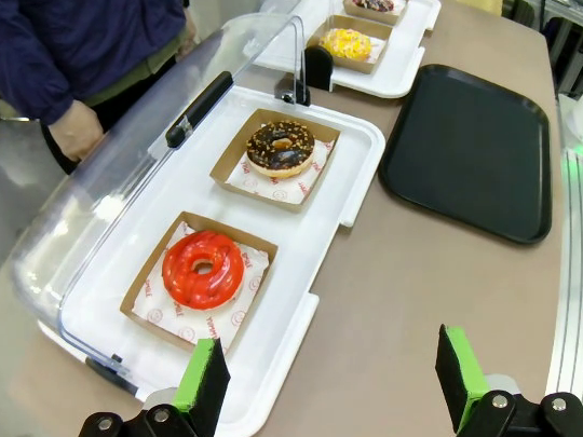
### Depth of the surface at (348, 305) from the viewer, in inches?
16.8 in.

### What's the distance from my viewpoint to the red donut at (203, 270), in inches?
16.9 in.

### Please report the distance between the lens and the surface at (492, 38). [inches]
30.1 in.

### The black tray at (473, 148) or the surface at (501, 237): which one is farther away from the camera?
The black tray at (473, 148).

